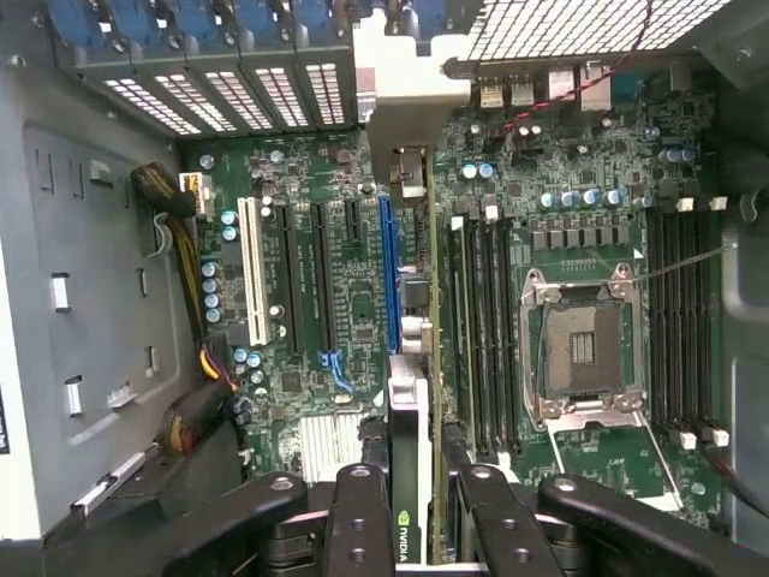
**Would shoving the CPU socket at (580, 327) leftward bring it closer to the middle of the picture?**
yes

**If this photo were printed as a transparency, would the motherboard at (565, 207) appear on the left or right when viewed face-down?**
left

